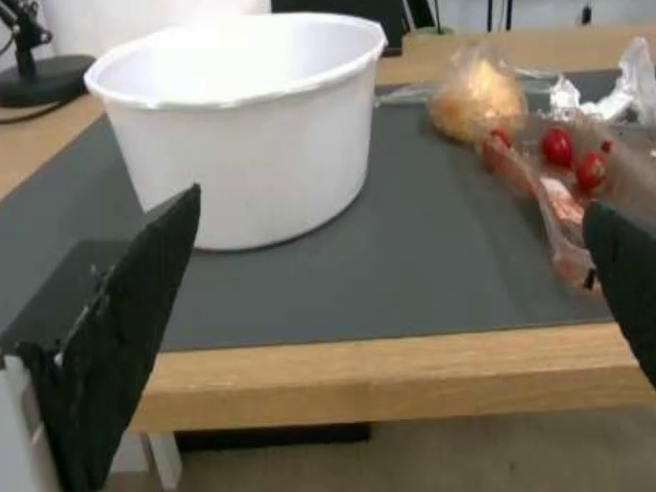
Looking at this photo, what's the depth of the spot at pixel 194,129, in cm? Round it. 29 centimeters
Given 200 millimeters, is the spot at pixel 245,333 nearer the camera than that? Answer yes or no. no
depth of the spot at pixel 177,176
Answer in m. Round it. 0.31 meters
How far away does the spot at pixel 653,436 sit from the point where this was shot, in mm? 1146 millimeters
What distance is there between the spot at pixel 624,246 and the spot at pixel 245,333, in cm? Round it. 22 centimeters
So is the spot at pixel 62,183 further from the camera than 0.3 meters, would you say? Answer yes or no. yes
